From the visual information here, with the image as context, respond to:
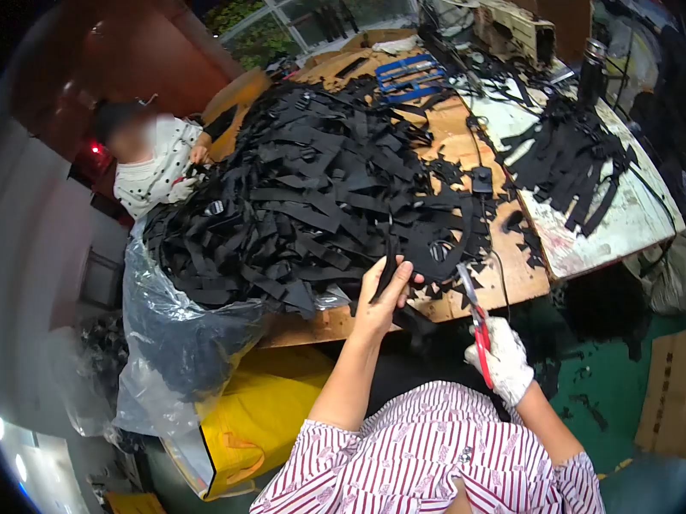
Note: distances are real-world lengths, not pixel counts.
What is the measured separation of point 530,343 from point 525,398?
32.67 inches

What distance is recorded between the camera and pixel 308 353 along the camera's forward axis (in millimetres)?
1090

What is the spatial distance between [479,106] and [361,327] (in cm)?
67.4

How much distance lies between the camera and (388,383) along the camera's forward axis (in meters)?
0.484

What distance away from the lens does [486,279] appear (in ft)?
1.483

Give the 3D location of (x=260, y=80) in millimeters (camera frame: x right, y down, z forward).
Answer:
(-738, -1523, 1843)

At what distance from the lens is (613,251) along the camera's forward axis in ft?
1.054

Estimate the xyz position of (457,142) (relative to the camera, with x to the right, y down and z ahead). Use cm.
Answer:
(28.7, -29.4, 58.4)

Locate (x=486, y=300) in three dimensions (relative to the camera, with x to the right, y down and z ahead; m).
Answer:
(0.266, 0.081, 0.436)

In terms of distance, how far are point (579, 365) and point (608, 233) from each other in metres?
0.795

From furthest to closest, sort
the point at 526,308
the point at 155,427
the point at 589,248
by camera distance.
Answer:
the point at 526,308, the point at 155,427, the point at 589,248

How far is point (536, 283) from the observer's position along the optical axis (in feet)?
1.316

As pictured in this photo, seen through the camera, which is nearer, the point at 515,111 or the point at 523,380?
the point at 523,380

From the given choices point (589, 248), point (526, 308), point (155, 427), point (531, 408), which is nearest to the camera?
point (531, 408)

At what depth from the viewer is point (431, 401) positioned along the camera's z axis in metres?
0.386

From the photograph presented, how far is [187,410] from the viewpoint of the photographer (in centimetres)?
53.3

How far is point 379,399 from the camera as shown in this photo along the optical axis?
485mm

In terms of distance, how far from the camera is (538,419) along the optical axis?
24.0cm

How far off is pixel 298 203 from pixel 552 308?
1.113 metres

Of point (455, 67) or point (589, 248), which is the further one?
point (455, 67)

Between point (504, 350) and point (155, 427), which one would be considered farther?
point (155, 427)

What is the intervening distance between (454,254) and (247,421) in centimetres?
72.7

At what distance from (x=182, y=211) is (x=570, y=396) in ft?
4.904
